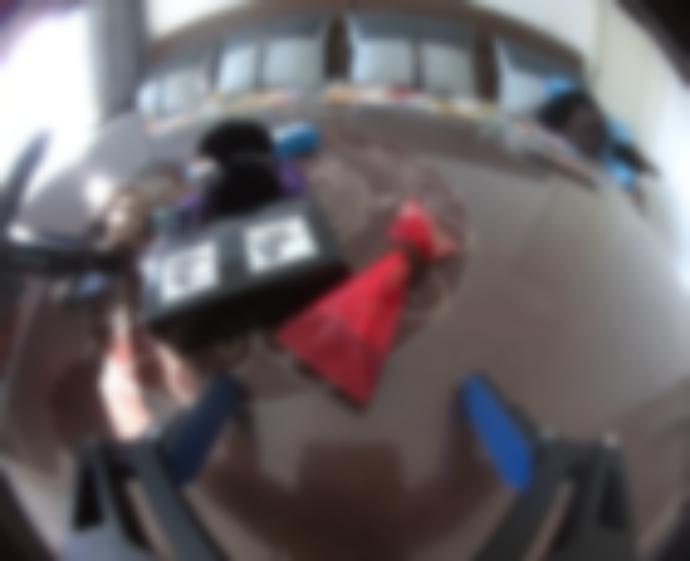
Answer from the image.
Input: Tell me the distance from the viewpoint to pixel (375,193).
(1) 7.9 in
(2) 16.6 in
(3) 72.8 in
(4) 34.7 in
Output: (1) 7.9 in
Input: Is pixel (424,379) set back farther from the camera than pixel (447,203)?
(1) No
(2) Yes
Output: (1) No
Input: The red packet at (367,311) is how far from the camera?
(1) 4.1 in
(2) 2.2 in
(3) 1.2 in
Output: (1) 4.1 in
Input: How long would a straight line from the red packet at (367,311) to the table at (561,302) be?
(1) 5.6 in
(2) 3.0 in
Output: (1) 5.6 in
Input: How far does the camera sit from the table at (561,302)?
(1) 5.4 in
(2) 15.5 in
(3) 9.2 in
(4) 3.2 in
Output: (1) 5.4 in
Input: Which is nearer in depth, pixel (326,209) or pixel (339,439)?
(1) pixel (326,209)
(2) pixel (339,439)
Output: (2) pixel (339,439)
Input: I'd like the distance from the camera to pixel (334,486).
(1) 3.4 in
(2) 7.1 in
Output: (1) 3.4 in
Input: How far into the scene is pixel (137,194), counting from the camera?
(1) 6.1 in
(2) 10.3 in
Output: (1) 6.1 in
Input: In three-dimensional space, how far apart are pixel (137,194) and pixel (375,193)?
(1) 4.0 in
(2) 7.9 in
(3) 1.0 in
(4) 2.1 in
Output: (2) 7.9 in
